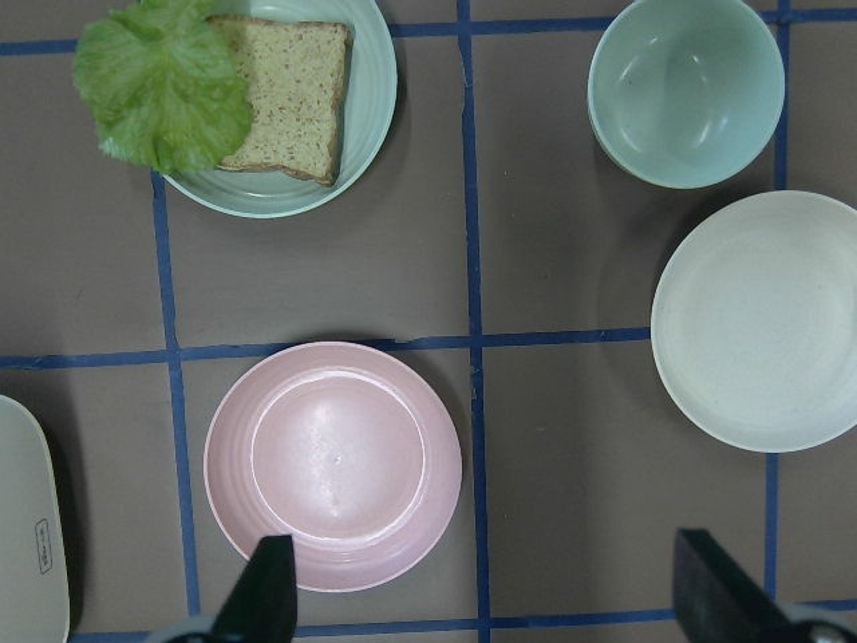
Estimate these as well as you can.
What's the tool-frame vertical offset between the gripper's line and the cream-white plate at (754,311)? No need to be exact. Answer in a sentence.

The tool-frame vertical offset from the gripper line to the cream-white plate at (754,311) comes out to 29 mm up.

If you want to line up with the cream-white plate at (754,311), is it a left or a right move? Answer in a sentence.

To bring the tool in line with the cream-white plate at (754,311), nudge it right.

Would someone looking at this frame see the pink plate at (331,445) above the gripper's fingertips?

Yes.

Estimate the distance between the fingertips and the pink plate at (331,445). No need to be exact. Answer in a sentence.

Right now, the pink plate at (331,445) is 363 mm from the gripper tips.

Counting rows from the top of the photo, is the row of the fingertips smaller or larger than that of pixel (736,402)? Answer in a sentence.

The row number is larger for the fingertips.

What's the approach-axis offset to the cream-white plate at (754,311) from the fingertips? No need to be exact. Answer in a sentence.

Projected onto the approach axis, the distance from the fingertips to the cream-white plate at (754,311) comes to 341 mm.

